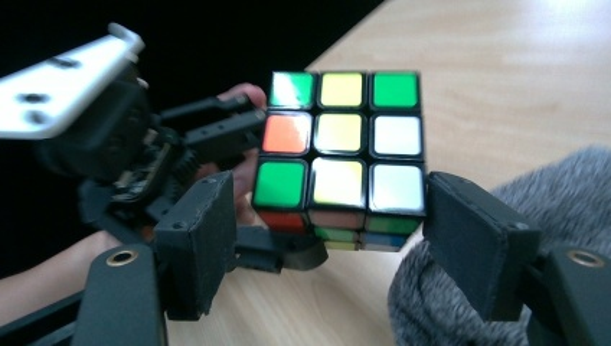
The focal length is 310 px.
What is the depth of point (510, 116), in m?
0.25
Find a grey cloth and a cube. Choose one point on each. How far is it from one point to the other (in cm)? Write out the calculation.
Grey cloth: pixel (558, 195), depth ≈ 15.5 cm
Cube: pixel (337, 191), depth ≈ 9.1 cm
Offset in the image plane ≈ 11.7 cm
Depth offset = 15.5 - 9.1 = 6.4 cm
Distance = √(offset in the image plane² + depth offset²) = √(11.7² + 6.4²) = 13.3 cm
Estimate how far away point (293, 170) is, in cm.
9.5
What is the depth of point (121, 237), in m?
0.15
